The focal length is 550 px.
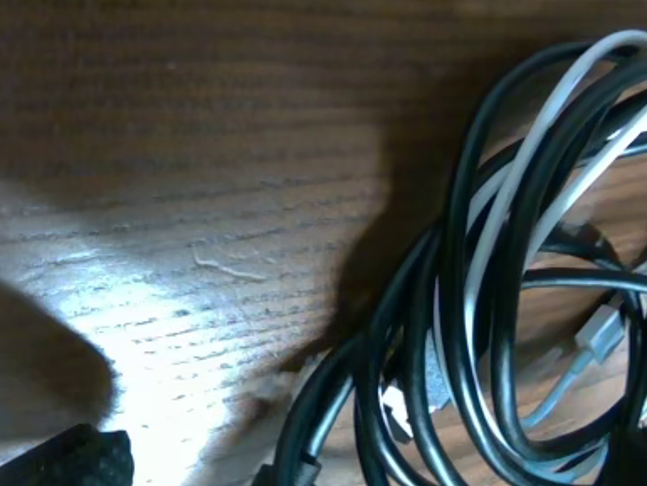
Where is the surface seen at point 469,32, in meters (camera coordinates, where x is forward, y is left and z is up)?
(0.108, -0.029, 0.042)

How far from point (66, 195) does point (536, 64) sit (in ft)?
0.298

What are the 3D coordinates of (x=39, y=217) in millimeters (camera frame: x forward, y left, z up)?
(90, 44, 4)

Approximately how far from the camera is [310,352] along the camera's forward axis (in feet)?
0.394

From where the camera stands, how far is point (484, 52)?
0.365ft

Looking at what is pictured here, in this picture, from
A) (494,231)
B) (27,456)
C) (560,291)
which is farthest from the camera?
(560,291)

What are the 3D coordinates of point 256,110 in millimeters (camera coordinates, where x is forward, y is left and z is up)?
(97, 11, 23)

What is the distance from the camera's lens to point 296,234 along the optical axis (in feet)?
0.357

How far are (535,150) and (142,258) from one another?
0.237ft

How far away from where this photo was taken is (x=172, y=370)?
4.26 inches

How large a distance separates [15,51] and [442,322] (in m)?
0.080

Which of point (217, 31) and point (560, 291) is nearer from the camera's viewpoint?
point (217, 31)

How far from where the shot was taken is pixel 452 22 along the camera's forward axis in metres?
0.106

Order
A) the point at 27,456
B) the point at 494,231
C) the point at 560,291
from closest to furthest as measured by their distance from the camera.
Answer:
the point at 27,456 < the point at 494,231 < the point at 560,291

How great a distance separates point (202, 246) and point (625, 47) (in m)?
0.097

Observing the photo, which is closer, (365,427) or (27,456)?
(27,456)

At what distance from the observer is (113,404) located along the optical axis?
10.6 centimetres

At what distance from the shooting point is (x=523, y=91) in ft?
0.387

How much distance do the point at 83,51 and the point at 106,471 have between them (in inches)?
2.70

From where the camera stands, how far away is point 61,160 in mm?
88

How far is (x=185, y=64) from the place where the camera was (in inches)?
3.55

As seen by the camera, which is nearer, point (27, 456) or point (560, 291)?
point (27, 456)

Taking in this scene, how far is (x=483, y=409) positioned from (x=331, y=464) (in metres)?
0.048
